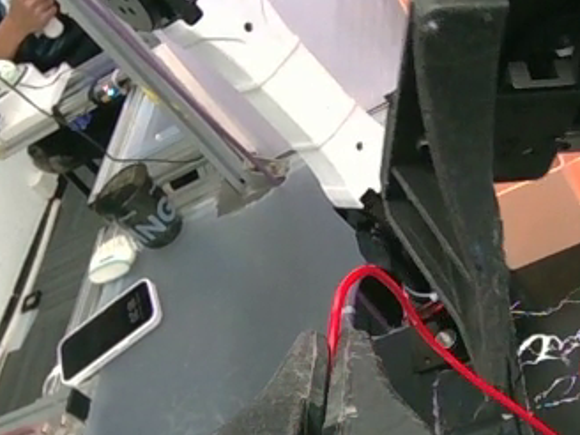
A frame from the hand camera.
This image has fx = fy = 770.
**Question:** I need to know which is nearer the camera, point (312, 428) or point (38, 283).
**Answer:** Point (312, 428)

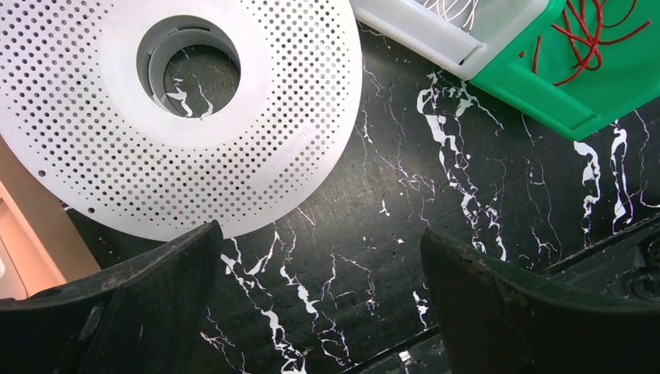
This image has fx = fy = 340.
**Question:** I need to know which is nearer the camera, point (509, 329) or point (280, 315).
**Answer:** Point (509, 329)

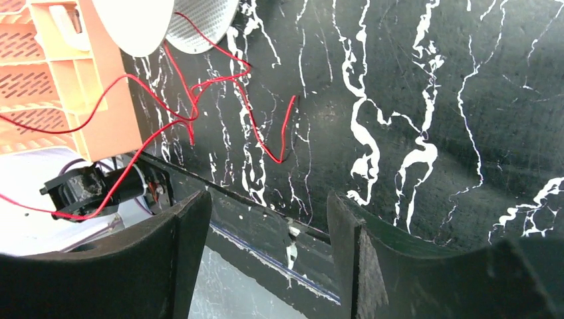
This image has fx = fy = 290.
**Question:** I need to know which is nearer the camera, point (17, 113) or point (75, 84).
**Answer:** Point (75, 84)

